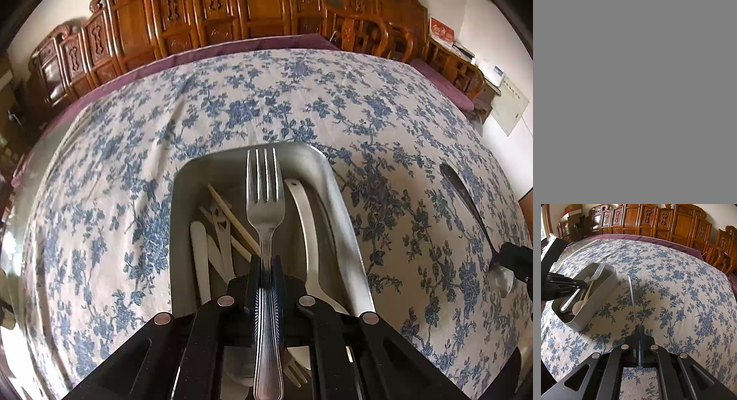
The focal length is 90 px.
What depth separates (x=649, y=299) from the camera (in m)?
0.256

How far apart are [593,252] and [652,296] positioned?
450 mm

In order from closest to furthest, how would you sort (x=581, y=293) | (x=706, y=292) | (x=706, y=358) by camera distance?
1. (x=706, y=358)
2. (x=581, y=293)
3. (x=706, y=292)

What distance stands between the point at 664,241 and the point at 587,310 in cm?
106.6

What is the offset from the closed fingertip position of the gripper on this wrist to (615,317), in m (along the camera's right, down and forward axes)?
(-0.059, -0.004, 0.093)

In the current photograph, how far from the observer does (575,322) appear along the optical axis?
0.162m

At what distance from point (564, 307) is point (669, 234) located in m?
1.234

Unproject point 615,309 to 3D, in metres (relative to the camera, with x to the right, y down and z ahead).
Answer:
(-0.061, 0.019, 0.234)

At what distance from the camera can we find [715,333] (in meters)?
0.192

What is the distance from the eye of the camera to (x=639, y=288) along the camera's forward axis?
27.7 cm

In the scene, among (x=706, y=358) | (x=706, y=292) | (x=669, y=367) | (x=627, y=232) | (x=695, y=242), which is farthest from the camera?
(x=627, y=232)

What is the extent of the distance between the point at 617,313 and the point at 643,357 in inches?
6.75

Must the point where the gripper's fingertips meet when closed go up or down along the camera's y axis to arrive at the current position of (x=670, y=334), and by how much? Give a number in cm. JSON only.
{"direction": "down", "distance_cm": 3.4}

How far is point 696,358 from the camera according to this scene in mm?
160

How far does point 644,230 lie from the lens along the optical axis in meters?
0.961

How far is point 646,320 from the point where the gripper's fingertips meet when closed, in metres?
0.092

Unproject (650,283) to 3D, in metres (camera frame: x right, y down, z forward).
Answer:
(0.038, -0.060, 0.292)

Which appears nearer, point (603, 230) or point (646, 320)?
point (646, 320)

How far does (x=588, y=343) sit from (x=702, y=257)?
3.637 feet

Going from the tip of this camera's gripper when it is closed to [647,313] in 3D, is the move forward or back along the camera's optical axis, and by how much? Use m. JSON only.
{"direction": "forward", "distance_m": 0.101}

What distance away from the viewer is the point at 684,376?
4.4cm

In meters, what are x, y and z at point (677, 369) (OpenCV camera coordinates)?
(0.031, 0.054, 0.055)

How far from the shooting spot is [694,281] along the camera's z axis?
316mm

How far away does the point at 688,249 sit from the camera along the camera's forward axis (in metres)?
0.808

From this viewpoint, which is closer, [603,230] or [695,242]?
[695,242]

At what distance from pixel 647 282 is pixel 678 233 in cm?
103.8
